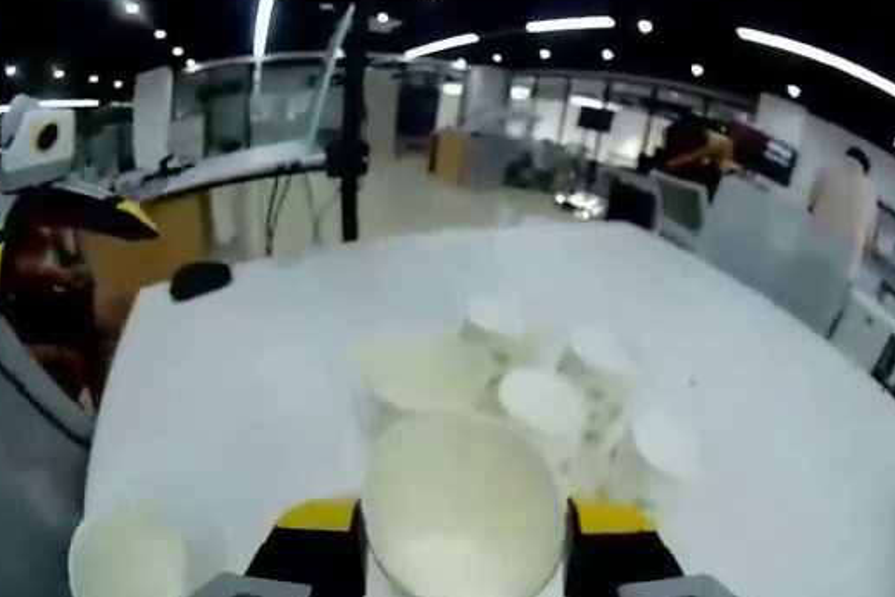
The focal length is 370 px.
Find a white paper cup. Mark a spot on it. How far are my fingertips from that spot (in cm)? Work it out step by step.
Where the fingertips would meet: at (491, 487), depth ~ 12.8 cm
White paper cup: at (418, 371), depth ~ 20.9 cm
Forward = object depth - fingertip depth = 20.9 - 12.8 = 8.1 cm
Right of the fingertips ~ -3.6 cm
Down from the fingertips ~ -3.6 cm
Total distance = sqrt(forward**2 + right**2 + down**2) = sqrt(8.1**2 + (-3.6)**2 + (-3.6)**2) = 9.6 cm
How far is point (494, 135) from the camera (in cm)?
458.7
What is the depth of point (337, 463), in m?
0.236
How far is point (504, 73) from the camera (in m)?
4.636
